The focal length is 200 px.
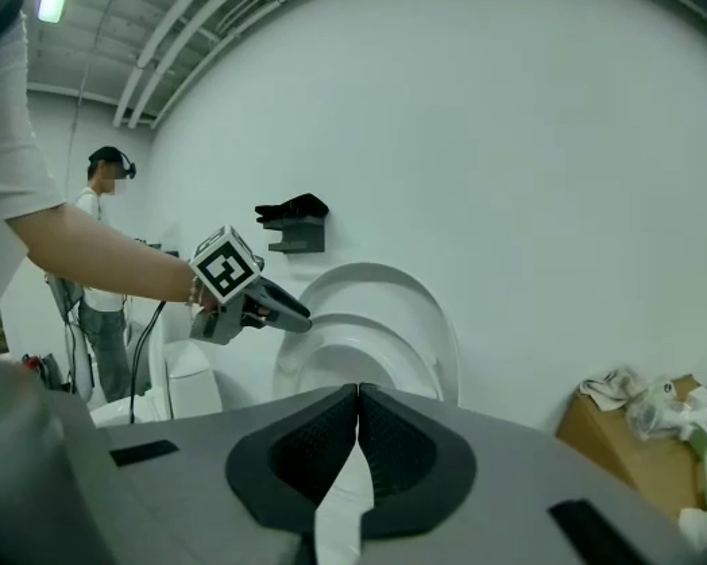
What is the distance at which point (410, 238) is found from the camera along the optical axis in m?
0.486

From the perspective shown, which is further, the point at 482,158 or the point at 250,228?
the point at 250,228

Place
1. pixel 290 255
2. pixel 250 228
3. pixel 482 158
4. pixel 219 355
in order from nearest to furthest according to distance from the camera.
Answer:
pixel 482 158 → pixel 290 255 → pixel 250 228 → pixel 219 355

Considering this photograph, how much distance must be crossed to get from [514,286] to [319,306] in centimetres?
44.3

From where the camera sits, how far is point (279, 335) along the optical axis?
2.318 ft

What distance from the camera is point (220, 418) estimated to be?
63 mm

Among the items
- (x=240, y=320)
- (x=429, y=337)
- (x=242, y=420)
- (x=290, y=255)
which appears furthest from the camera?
(x=290, y=255)

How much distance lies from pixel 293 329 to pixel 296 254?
399 mm

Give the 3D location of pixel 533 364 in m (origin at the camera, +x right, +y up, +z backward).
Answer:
(0.443, -0.206, -0.379)

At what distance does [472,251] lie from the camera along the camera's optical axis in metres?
0.427

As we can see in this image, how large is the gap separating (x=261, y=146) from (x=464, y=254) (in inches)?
32.56

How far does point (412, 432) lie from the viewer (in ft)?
0.212

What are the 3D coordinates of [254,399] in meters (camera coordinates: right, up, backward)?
(-0.469, -0.550, -0.831)

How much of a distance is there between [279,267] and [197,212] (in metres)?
0.726

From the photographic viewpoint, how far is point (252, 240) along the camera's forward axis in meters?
0.732

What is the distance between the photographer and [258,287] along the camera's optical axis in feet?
0.913

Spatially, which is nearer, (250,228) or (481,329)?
(481,329)

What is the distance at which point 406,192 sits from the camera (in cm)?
47.8

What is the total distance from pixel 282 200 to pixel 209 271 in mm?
521

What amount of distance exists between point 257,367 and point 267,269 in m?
0.429

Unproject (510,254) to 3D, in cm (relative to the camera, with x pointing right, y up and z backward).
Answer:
(35.8, 6.5, -38.9)

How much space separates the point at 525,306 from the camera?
38.3 cm

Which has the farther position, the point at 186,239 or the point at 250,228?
the point at 186,239
